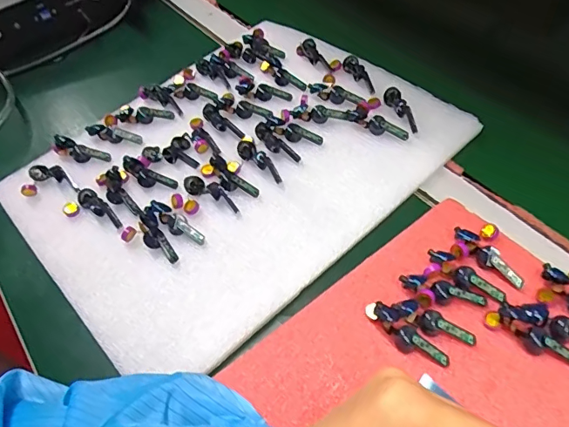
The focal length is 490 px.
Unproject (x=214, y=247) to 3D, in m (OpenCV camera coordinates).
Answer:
(-0.053, 0.026, 0.369)

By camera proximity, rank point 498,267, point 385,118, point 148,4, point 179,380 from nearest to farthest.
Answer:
point 179,380
point 498,267
point 385,118
point 148,4

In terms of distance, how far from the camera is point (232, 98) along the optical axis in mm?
463

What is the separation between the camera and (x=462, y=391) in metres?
0.287

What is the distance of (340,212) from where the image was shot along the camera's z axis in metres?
0.375

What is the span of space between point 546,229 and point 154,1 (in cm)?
50.8

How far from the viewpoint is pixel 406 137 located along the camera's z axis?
411mm

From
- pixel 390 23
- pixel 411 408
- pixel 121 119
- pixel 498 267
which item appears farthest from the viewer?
pixel 390 23

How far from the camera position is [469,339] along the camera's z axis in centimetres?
30.1

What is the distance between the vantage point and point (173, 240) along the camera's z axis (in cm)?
36.9

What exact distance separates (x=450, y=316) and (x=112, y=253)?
248mm

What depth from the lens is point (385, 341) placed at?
1.013 feet

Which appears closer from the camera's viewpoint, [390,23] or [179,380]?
[179,380]

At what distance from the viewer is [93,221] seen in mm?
394

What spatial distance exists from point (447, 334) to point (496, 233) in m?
0.085

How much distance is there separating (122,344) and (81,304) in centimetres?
4.8

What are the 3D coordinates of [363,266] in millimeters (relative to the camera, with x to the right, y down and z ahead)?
(56, 38, 346)

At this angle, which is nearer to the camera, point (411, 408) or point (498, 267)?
point (411, 408)

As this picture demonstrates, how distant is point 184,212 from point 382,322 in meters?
0.176

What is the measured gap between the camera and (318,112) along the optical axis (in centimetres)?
43.0

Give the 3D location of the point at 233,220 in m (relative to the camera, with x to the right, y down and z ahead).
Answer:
(-0.040, 0.005, 0.381)

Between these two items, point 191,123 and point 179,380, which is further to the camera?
point 191,123

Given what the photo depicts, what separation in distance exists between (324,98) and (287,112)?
0.043 metres
